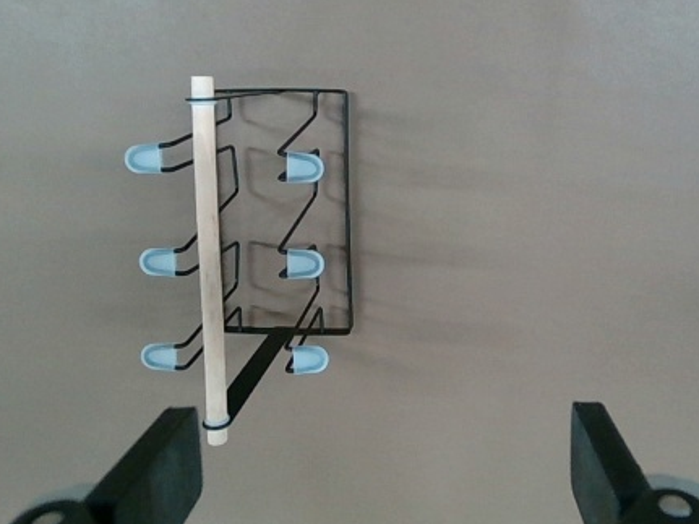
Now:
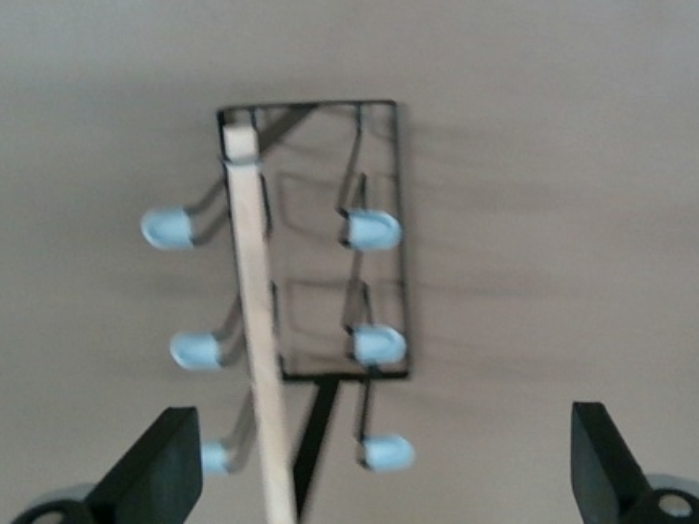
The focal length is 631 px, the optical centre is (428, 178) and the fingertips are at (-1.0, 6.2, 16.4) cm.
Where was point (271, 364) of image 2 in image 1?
[216, 269]
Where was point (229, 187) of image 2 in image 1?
[192, 122]
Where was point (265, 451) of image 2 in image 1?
[207, 343]
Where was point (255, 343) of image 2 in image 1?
[203, 248]
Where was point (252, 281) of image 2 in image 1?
[203, 195]
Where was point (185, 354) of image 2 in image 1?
[150, 264]
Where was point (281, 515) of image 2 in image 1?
[215, 401]
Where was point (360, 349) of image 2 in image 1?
[291, 266]
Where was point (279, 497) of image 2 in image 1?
[215, 385]
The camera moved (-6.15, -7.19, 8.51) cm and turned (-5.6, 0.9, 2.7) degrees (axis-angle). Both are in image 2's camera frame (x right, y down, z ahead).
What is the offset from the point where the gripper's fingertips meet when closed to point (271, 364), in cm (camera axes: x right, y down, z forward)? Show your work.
Match in image 1: (216, 269)
Lens distortion: small
Without the rotation = (216, 269) rotated by (5.6, -0.9, -2.7) degrees = (210, 217)
Shift in y = 217 − 364 = -147 px
Pixels from centre = 217 − 178 = 39 px
Depth = (focal length × move down − pixels from centre × move ahead) ÷ shift = (631 × (-7.19) − 39 × 8.51) ÷ (-147) = (-4536.89 − 331.89) ÷ (-147) = -4868.78 ÷ (-147) = 33.1 cm
Right of the camera = (x − centre x) × depth ÷ focal length = (271 − 428) × 33.1 ÷ 631 = -8.2 cm
Down from the camera = (y − centre y) × depth ÷ focal length = (364 − 178) × 33.1 ÷ 631 = 9.8 cm
From the fingertips = (right, down, depth) − fingertips = (-8.2, 9.8, 33.1) − (-1.0, 6.2, 16.4) = (-7.2, 3.6, 16.7) cm
Is that point where the fingertips would close? no
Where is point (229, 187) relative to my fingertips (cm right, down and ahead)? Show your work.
Match in image 1: (192, 122)
Lens distortion: small
Without the rotation = (192, 122) rotated by (5.6, -0.9, -2.7) degrees = (174, 70)
Shift in y = 70 − 187 = -117 px
Pixels from centre = 70 − 178 = -108 px
Depth = (focal length × move down − pixels from centre × move ahead) ÷ shift = (631 × (-7.19) − (-108) × 8.51) ÷ (-117) = (-4536.89 − (-919.08)) ÷ (-117) = -3617.81 ÷ (-117) = 30.9 cm
Right of the camera = (x − centre x) × depth ÷ focal length = (229 − 428) × 30.9 ÷ 631 = -9.7 cm
Down from the camera = (y − centre y) × depth ÷ focal length = (187 − 178) × 30.9 ÷ 631 = 0.4 cm
From the fingertips = (right, down, depth) − fingertips = (-9.7, 0.4, 30.9) − (-1.0, 6.2, 16.4) = (-8.7, -5.8, 14.5) cm
Is that point where the fingertips would close? no
